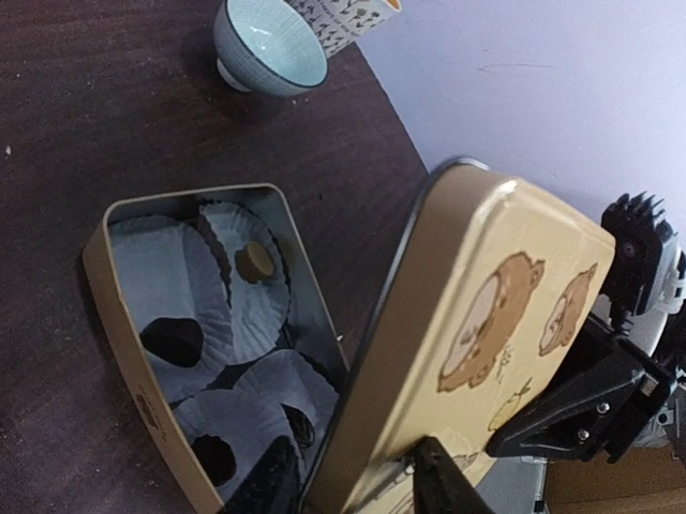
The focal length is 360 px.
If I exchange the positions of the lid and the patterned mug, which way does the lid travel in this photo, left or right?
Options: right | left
left
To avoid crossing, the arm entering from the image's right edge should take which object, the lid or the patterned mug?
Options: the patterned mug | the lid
the lid
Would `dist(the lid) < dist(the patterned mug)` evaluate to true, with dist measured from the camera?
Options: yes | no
yes
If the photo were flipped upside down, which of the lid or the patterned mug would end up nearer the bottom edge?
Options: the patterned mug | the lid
the patterned mug
